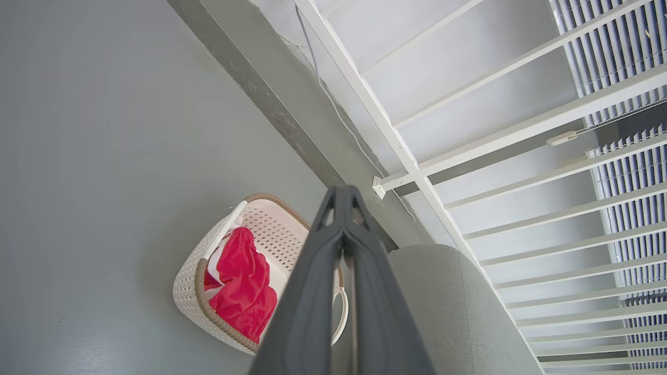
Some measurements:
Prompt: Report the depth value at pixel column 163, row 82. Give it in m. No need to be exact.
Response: Around 0.53 m.

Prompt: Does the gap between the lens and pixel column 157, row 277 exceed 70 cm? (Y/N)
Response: N

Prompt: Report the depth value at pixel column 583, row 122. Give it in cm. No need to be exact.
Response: Roughly 74 cm.

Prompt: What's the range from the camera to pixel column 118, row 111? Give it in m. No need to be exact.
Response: Roughly 0.44 m.

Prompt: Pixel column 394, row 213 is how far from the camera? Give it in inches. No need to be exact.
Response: 41 in, roughly.

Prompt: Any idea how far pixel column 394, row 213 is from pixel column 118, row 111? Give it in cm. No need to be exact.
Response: Looks like 91 cm.

